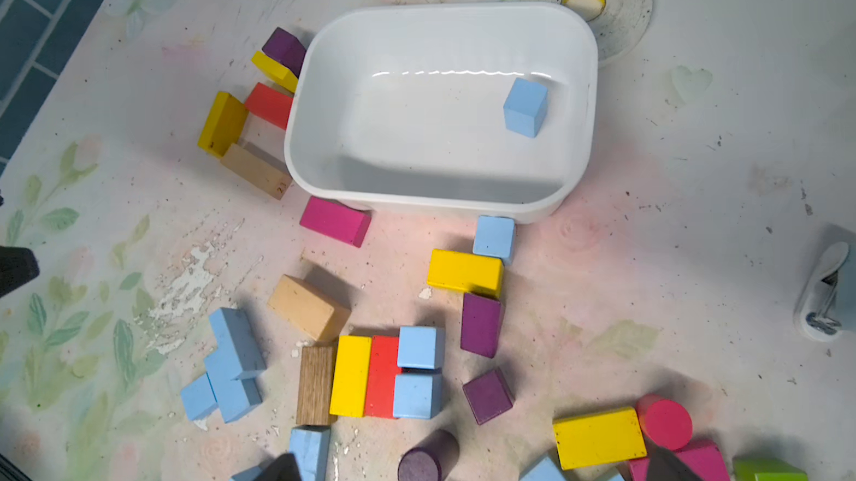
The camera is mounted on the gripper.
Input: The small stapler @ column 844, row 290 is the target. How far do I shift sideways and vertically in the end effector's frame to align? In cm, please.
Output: right: 24.7; down: 3.8
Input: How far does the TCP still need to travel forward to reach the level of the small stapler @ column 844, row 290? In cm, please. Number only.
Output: 14.6
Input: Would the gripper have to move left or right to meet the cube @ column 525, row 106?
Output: right
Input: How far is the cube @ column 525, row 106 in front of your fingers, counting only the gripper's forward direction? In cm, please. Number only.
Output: 26.9
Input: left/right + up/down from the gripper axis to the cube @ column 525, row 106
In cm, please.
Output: right: 4.9; up: 5.4
